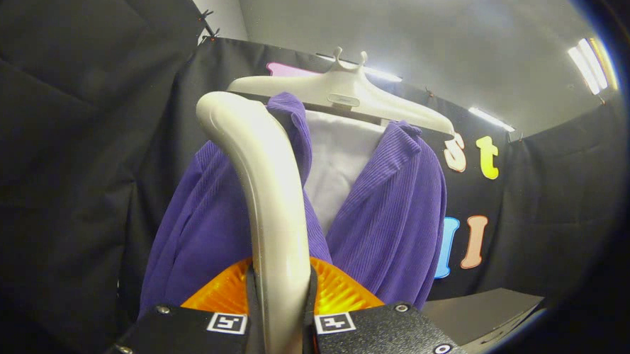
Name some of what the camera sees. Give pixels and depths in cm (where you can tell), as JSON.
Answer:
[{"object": "garment steamer", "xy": [264, 202], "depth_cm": 10.9}, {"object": "grey table", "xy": [481, 311]}, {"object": "white shirt", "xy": [338, 166], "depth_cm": 28.9}, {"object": "white hanger", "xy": [341, 93]}, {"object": "purple corduroy jacket", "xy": [388, 217], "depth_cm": 25.7}]

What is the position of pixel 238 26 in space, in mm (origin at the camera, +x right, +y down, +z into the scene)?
(-712, -1712, 1751)

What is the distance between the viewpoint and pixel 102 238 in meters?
0.425

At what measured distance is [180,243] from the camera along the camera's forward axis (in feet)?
0.785

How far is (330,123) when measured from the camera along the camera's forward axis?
0.979 feet

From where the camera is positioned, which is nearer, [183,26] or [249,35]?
[183,26]

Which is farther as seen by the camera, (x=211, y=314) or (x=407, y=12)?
(x=407, y=12)

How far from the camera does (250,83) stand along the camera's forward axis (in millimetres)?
344

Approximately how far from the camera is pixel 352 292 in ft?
0.308

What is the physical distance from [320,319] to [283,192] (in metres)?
0.069

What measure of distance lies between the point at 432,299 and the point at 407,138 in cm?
86.8

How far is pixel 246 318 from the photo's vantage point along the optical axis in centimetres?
6.6

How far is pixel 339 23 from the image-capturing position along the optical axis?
1.901 m

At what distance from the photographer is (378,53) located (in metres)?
2.261

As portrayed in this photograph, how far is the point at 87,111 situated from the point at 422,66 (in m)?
2.994

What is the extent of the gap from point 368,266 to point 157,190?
0.662 meters

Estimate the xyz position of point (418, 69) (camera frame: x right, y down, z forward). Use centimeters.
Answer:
(131.6, -143.0, 234.1)

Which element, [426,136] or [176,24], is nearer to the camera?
[426,136]
